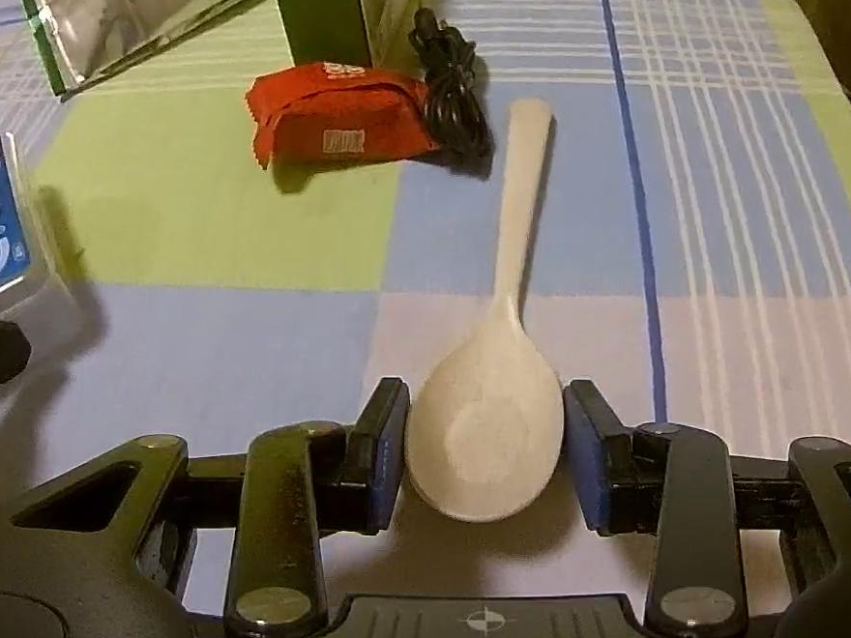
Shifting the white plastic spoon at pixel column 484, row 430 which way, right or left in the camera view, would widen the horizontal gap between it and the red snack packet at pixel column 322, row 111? Right
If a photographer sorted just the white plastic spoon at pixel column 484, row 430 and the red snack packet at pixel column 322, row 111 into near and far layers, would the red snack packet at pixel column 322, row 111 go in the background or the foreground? The background
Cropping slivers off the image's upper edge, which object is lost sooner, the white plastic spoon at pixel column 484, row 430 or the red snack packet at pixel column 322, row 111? The red snack packet
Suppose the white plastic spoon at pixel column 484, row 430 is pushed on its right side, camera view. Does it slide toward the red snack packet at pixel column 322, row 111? Yes
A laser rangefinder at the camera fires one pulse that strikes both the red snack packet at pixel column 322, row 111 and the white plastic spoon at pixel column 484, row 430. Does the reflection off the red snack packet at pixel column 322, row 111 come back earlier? No
